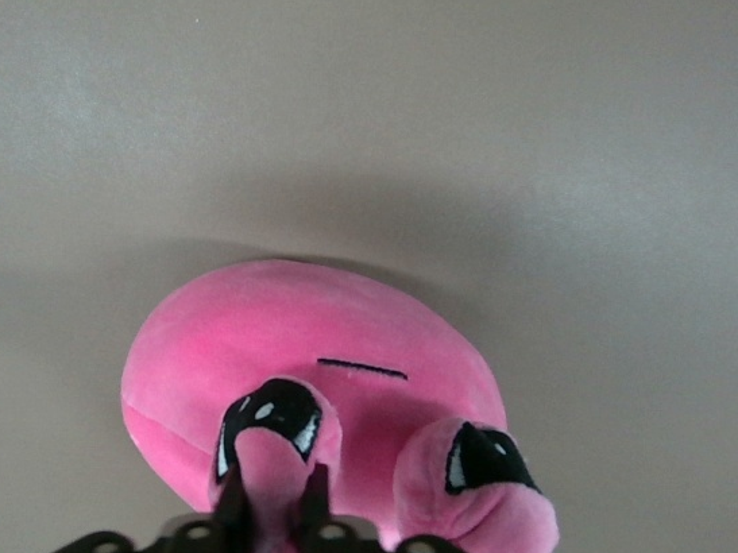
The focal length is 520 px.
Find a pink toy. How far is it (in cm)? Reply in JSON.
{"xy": [277, 367], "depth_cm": 19.6}
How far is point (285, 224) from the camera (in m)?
0.305
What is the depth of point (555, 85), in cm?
29.4
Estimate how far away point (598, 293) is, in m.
0.332
